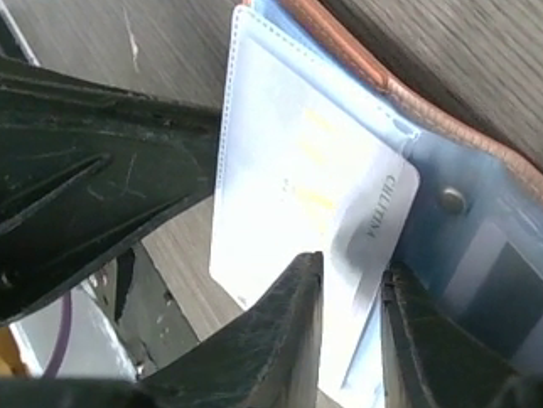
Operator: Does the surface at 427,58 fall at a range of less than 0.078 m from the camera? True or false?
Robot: False
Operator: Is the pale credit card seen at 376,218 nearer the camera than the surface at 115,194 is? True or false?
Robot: True
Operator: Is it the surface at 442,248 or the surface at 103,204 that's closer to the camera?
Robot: The surface at 442,248
